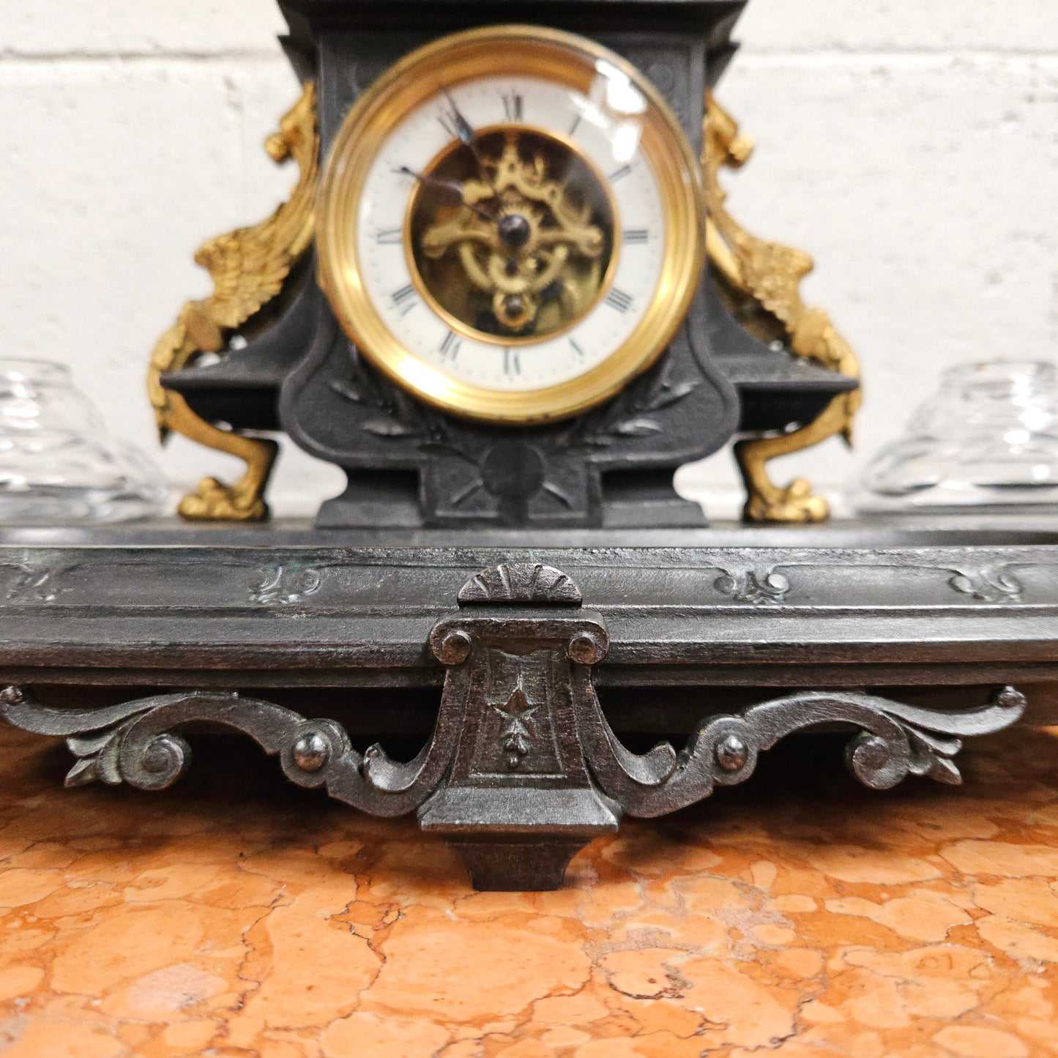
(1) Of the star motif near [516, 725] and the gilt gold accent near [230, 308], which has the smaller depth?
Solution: The star motif
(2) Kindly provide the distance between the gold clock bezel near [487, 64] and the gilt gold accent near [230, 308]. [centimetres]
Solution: Roughly 9.4 cm
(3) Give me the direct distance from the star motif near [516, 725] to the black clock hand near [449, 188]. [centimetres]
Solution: Roughly 13.8 cm
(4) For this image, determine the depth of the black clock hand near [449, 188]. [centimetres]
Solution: Roughly 33.7 cm
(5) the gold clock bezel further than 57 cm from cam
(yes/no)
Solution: No
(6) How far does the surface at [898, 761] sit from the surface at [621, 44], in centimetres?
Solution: Roughly 19.2 cm
